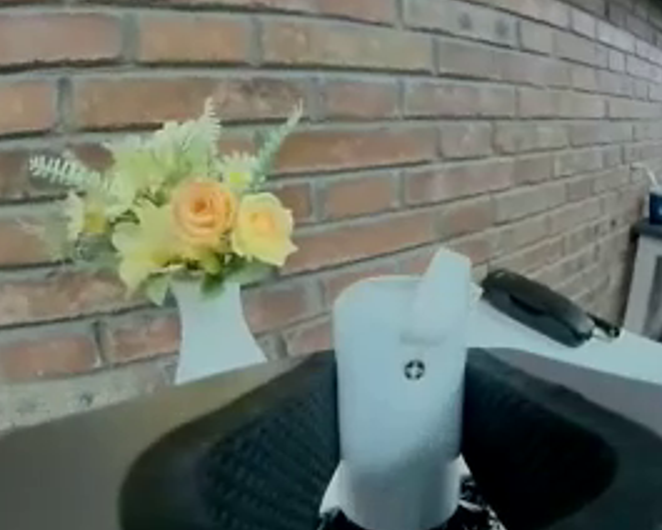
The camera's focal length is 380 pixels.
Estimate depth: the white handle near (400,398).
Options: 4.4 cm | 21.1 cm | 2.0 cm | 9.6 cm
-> 9.6 cm
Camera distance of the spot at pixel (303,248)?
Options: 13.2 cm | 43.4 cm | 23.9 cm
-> 43.4 cm
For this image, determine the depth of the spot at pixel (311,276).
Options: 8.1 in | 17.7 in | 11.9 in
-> 17.7 in
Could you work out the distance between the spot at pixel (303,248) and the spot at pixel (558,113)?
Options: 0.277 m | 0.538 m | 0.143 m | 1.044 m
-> 0.538 m
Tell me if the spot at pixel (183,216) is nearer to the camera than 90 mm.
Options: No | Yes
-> No
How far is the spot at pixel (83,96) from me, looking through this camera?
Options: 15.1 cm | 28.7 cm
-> 28.7 cm
